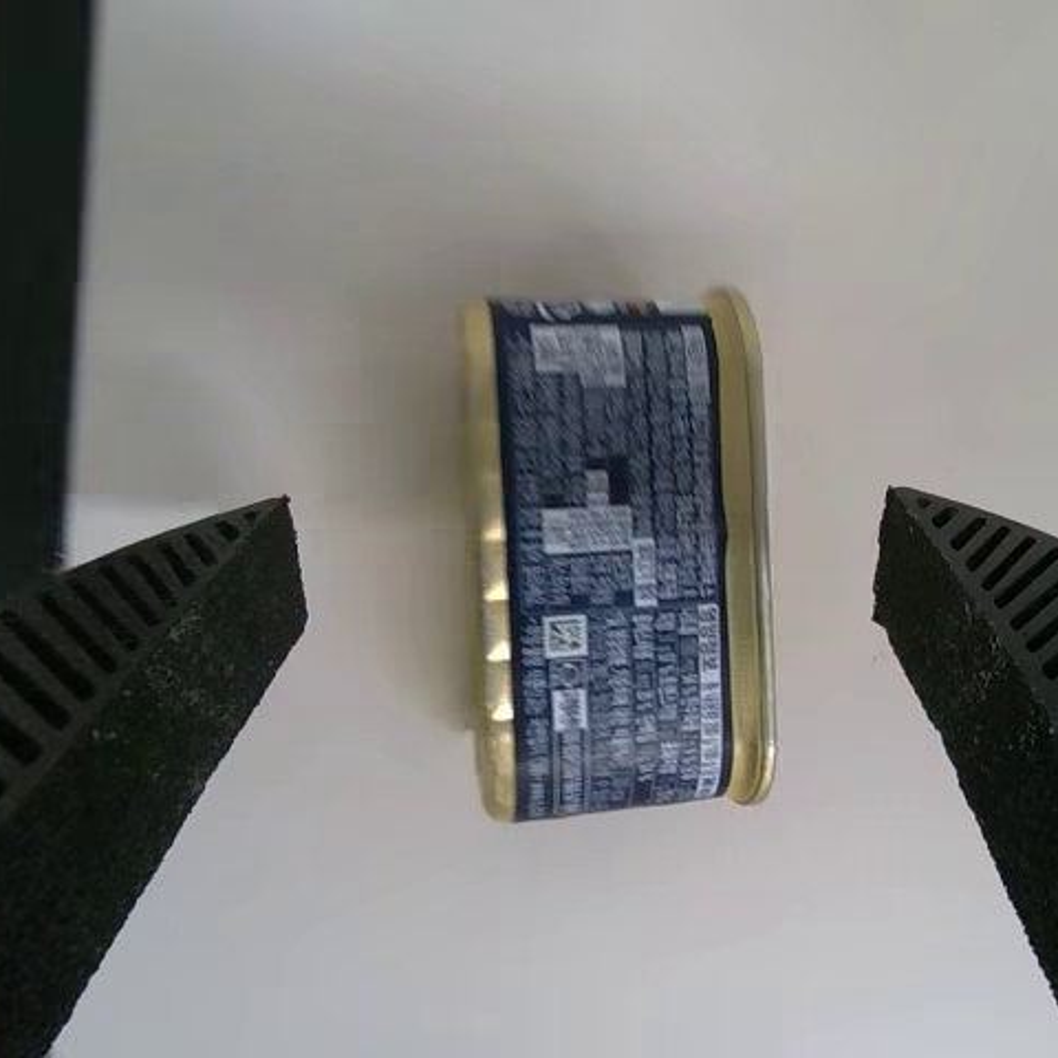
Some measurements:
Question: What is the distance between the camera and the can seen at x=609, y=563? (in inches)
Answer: roughly 5.5 in

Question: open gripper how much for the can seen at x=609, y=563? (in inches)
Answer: roughly 1.9 in

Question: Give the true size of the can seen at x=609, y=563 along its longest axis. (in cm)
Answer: roughly 8.4 cm

